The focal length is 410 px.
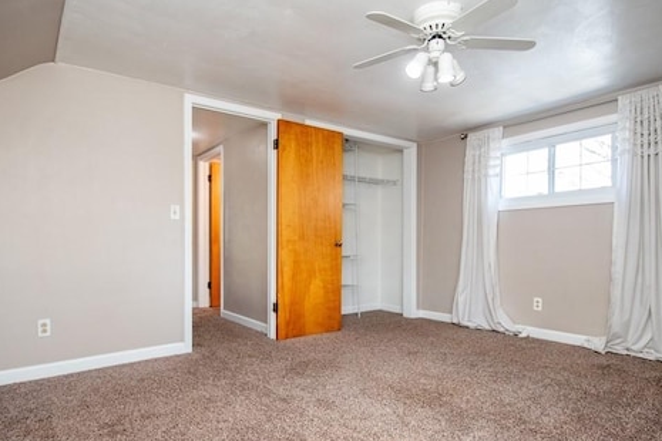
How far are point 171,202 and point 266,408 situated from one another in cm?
189

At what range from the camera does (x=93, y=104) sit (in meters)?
3.01

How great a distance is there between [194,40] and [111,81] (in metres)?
0.96

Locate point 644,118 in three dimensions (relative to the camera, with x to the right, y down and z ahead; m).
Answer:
(2.57, -0.83, 3.50)

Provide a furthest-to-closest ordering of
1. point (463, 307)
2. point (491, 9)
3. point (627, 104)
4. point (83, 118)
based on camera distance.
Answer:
point (463, 307)
point (627, 104)
point (83, 118)
point (491, 9)

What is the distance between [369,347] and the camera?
145 inches

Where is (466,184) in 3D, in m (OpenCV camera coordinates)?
(1.53, -0.41, 4.74)

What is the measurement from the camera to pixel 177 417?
2.15 m

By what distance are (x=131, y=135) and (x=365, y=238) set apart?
3.28 meters

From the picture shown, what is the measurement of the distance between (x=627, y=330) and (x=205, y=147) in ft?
16.4

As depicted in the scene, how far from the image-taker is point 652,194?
3410 mm

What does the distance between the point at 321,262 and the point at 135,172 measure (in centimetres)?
196

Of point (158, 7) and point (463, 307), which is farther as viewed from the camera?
point (463, 307)

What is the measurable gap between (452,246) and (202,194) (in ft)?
11.4

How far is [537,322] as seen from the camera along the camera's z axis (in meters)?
4.16

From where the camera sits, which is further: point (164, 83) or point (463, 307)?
point (463, 307)

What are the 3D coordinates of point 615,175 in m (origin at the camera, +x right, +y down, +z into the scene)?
(2.49, -0.39, 3.71)

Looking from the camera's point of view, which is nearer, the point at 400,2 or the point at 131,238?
the point at 400,2

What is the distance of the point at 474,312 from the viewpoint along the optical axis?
4.58 meters

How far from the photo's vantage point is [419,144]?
5380mm

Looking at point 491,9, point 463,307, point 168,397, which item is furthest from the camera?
point 463,307

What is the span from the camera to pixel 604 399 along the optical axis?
2.52 metres

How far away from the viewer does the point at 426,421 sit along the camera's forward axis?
2.16 m
